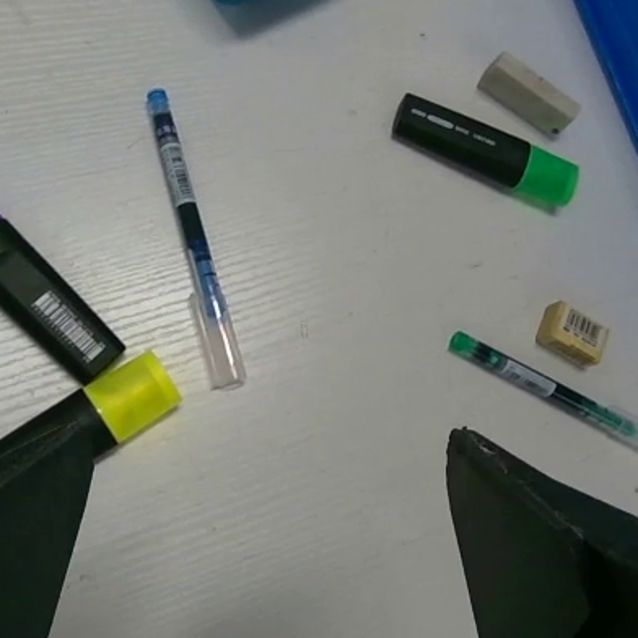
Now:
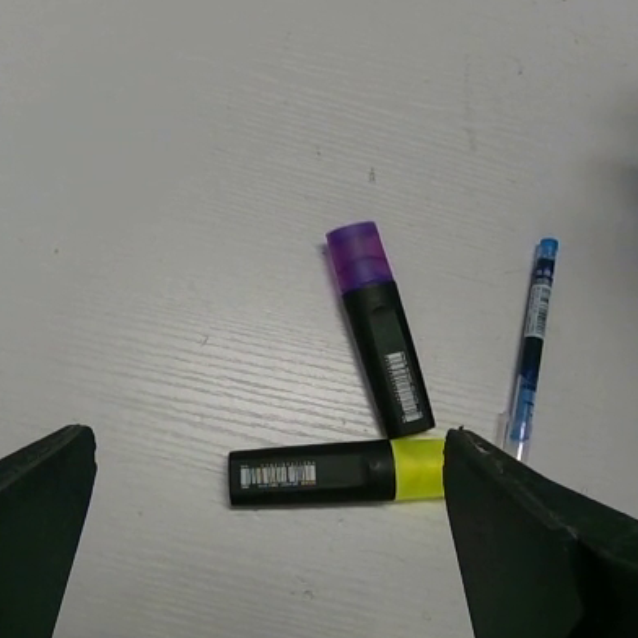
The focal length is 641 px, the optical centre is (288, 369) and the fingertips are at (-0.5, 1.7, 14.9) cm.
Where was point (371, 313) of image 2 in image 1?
out of view
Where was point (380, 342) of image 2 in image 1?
[19, 292]
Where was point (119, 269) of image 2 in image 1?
out of view
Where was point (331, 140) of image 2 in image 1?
out of view
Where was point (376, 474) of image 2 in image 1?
[86, 430]
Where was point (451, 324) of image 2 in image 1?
[95, 231]
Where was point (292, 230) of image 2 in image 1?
out of view
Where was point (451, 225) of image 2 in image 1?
[43, 122]
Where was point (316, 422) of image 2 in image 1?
[1, 409]
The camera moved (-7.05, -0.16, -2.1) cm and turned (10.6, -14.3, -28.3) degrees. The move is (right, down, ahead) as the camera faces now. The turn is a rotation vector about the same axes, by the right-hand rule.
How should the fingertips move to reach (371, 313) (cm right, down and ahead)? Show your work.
Same point in image 1: out of view, so can't triangulate
Depth by eye: about 29.9 cm
Right of the camera = (x - centre x) * depth / focal length = (371 - 288) * 29.9 / 641 = 3.9 cm
Down from the camera = (y - centre y) * depth / focal length = (313 - 369) * 29.9 / 641 = -2.6 cm
Offset = (right, down, depth) - fingertips = (3.9, -2.6, 29.9) - (-0.5, 1.7, 14.9) = (4.4, -4.3, 15.0) cm
Would closing now pinch that exact spot? no
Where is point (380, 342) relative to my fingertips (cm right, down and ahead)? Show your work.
Same point in image 1: (19, 292)
Lens distortion: small
With the camera's turn undone = (19, 292) rotated by (-10.6, 14.3, 28.3) degrees = (225, 336)
Shift in x = 225 - 380 = -155 px
Pixels from centre = 225 - 288 = -63 px
Depth = (focal length * move right - pixels from centre * move ahead) / shift = (641 * (-7.05) - (-63) * (-2.1)) / (-155) = (-4519.05 - 132.3) / (-155) = -4651.35 / (-155) = 30.0 cm
Right of the camera = (x - centre x) * depth / focal length = (380 - 288) * 30.0 / 641 = 4.3 cm
Down from the camera = (y - centre y) * depth / focal length = (342 - 369) * 30.0 / 641 = -1.3 cm
Offset = (right, down, depth) - fingertips = (4.3, -1.3, 30.0) - (-0.5, 1.7, 14.9) = (4.8, -3.0, 15.1) cm
Would closing now pinch that exact spot? no
